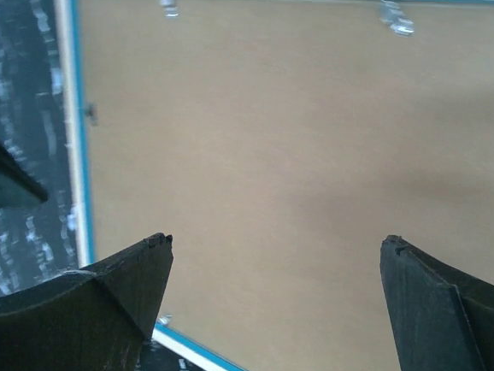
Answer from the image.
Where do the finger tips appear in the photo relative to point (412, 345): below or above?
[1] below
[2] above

2

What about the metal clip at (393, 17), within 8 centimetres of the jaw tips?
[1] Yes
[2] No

2

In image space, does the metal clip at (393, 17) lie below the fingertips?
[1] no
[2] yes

1

